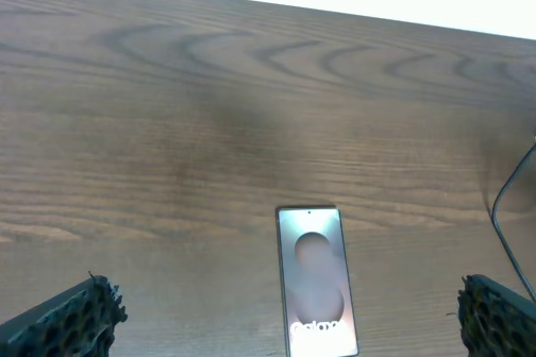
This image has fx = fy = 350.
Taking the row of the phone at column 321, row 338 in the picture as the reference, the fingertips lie above it.
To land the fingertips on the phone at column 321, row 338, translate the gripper 4.3 centimetres to the right, 23.8 centimetres down and 17.7 centimetres forward.
